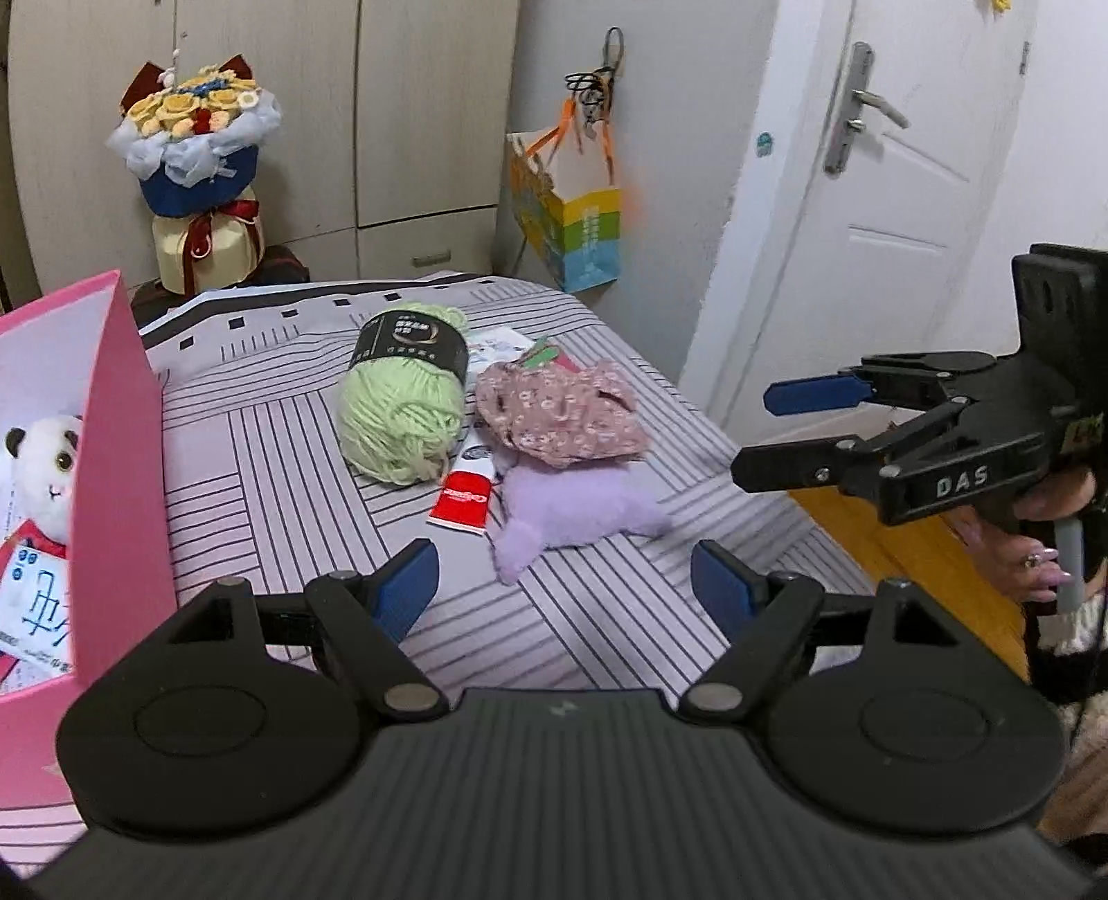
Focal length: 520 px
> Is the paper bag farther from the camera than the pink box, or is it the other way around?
the paper bag
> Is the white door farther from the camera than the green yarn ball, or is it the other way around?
the white door
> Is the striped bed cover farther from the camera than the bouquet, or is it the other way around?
the bouquet
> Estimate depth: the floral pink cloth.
approximately 26.9 centimeters
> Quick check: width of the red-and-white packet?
approximately 3.0 centimeters
